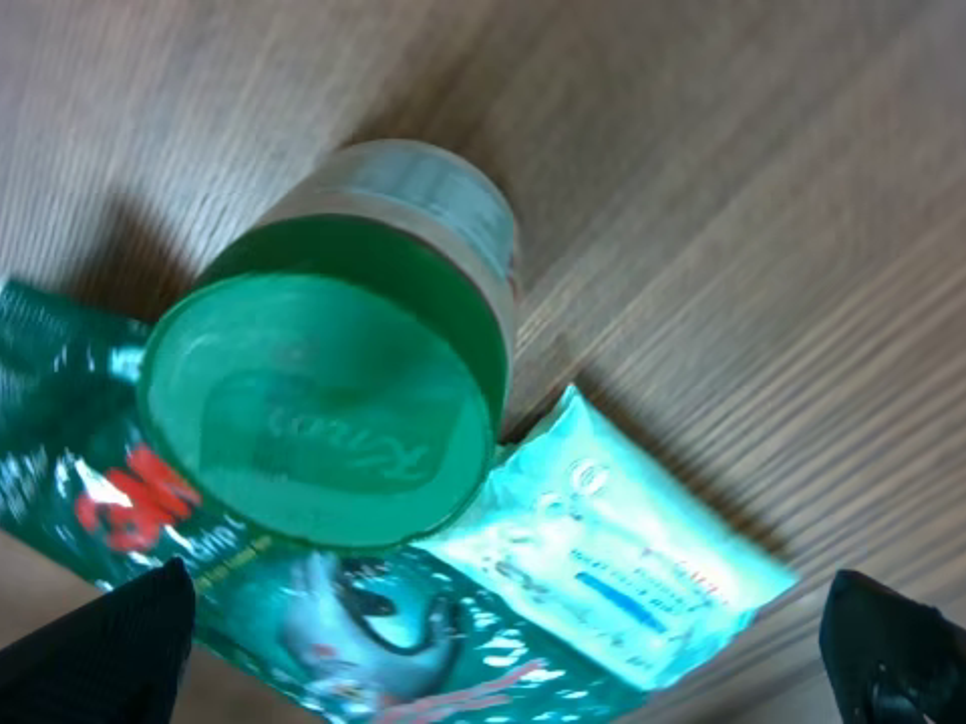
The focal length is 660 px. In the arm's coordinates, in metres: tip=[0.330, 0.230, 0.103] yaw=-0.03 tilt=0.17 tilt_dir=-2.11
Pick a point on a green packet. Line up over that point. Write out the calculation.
Green packet: pixel (377, 636)
Spot straight below the gripper: (542, 266)
Gap right in the picture ≈ -0.062 m
Gap up in the picture ≈ -0.163 m
Picture right, in the arm's axes = (cos(yaw), sin(yaw)) = (cos(-0.03), sin(-0.03)) = (1.000, -0.030)
Picture up, in the arm's axes = (-sin(yaw), cos(yaw)) = (0.030, 1.000)
Move = gap right × picture right + gap up × picture up = -0.062 × (1.000, -0.030) + (-0.163) × (0.030, 1.000) = (-0.067, -0.161) m
Target = tip + move = (0.330, 0.230) + (-0.067, -0.161) = (0.263, 0.069) m
Distance to move = √((-0.067)² + (-0.161)²) = 0.174 m
Lined up before moving (within 0.02 m)? 0.174 ≥ 0.02, so no
